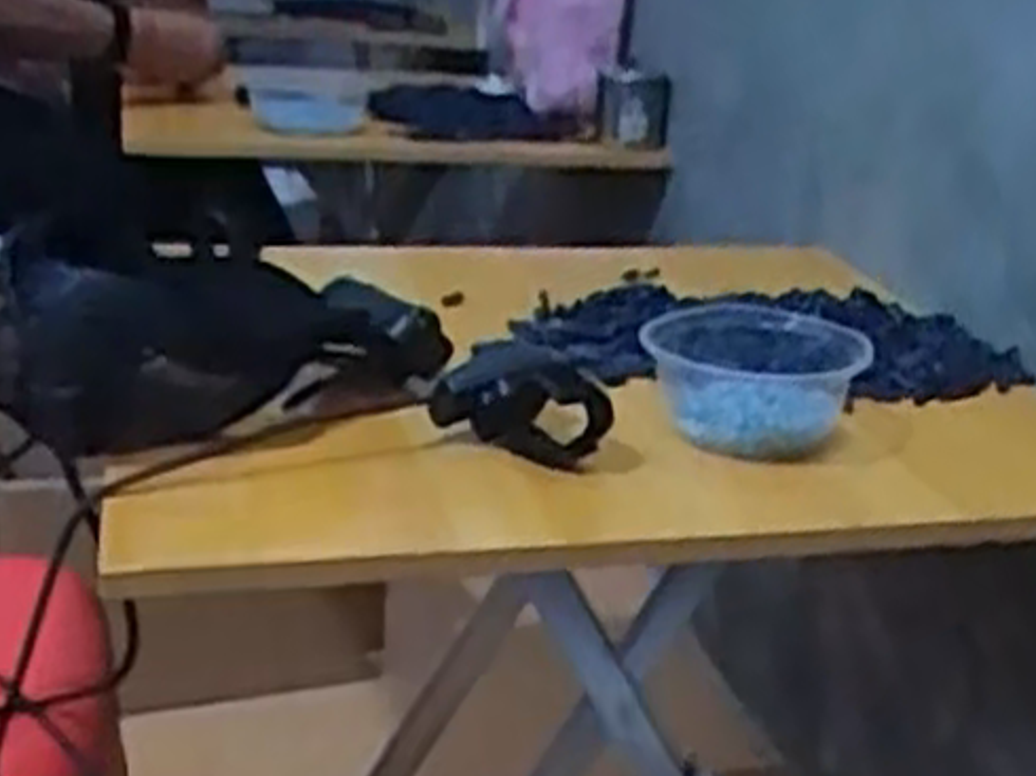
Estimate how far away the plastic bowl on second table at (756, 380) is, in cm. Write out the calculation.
Edge pixels: (641, 327), (863, 373)
Physical span: about 13.8 cm
Apparent span = sqrt((863 - 641)^2 + (373 - 327)^2) = 227 px
Focal length: about 1590 px
Depth = focal length * physical span / apparent span = 1590 * 13.8 / 227 = 96.7 cm
